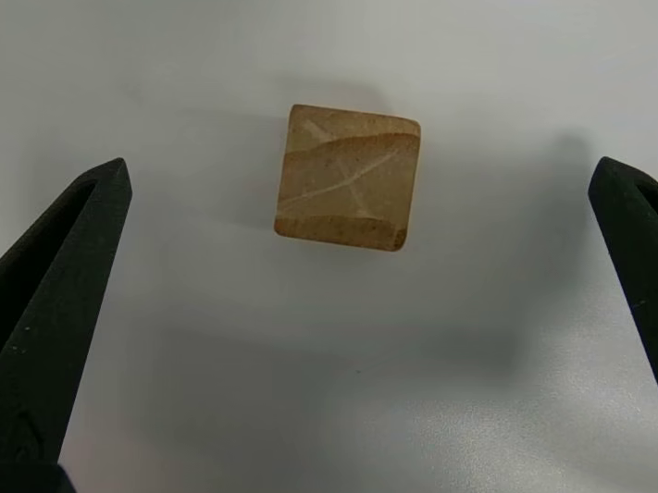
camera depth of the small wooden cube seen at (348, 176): 11.0cm.
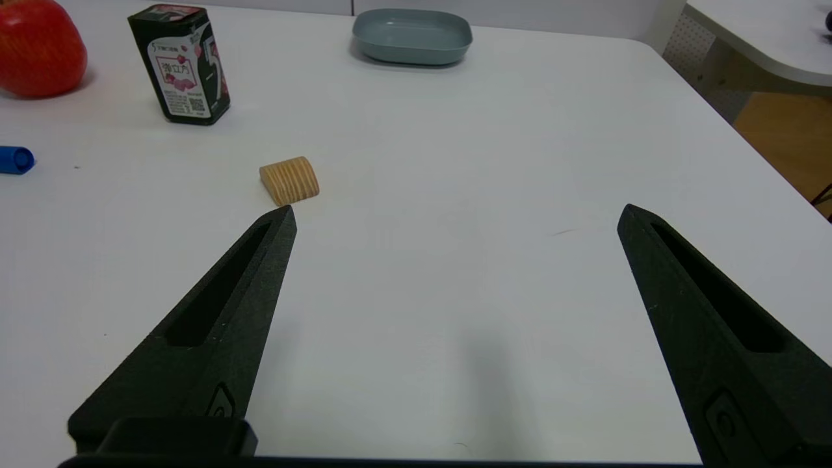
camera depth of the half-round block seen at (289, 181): 27.8cm.
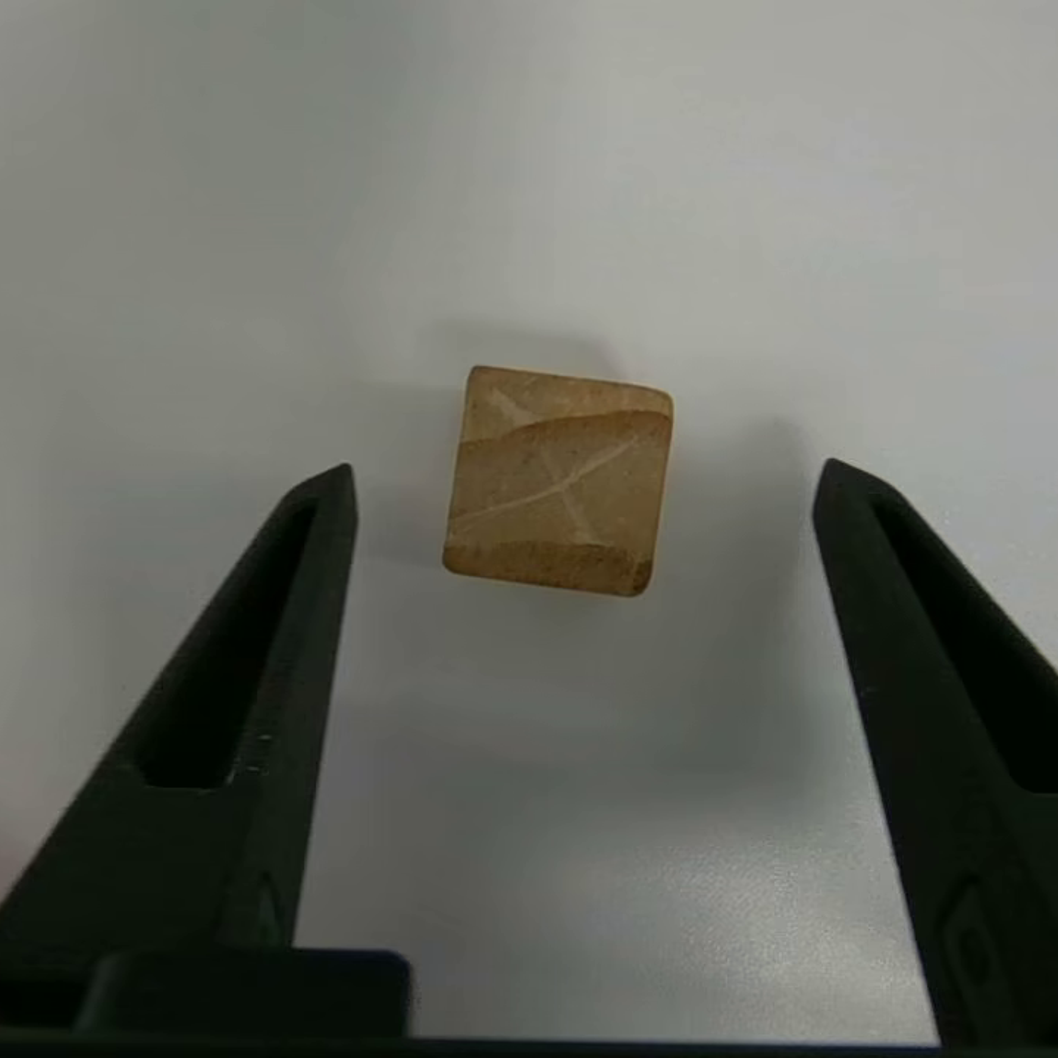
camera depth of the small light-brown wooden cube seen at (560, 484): 11.1cm.
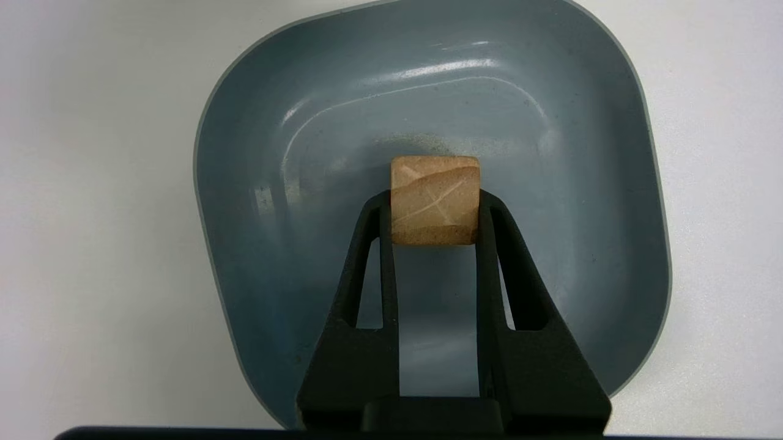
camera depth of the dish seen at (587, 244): 13.6cm.
